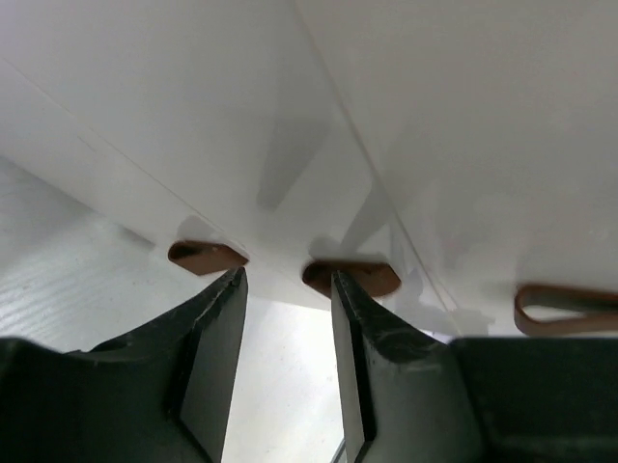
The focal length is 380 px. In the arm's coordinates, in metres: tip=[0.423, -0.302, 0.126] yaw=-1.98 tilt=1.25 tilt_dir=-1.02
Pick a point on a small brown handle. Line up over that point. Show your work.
Small brown handle: at (597, 306)
Where the gripper would land: (288, 277)
Error right in the image ≈ 0.013 m
Error up in the image ≈ -0.004 m
Image right, in the arm's axes = (cos(yaw), sin(yaw)) = (cos(-1.98), sin(-1.98)) = (-0.398, -0.917)
Image up, in the arm's axes = (-sin(yaw), cos(yaw)) = (0.917, -0.398)
Move = error right × image right + error up × image up = 0.013 × (-0.398, -0.917) + (-0.004) × (0.917, -0.398) = (-0.009, -0.010) m
New position = tip + move = (0.423, -0.302) + (-0.009, -0.010) = (0.414, -0.312) m
Length of the move = √((-0.009)² + (-0.010)²) = 0.013 m
Lined up before moving (within 0.02 m)? 0.013 < 0.02, so yes
